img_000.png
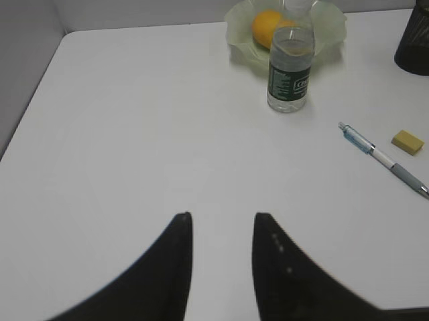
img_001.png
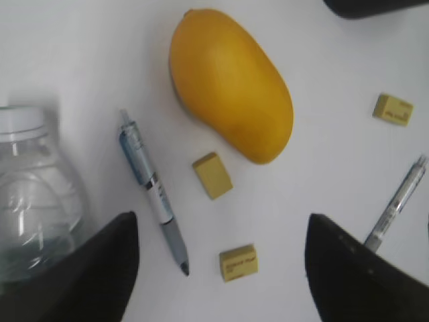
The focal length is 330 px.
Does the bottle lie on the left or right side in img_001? Left.
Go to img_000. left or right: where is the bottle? Right.
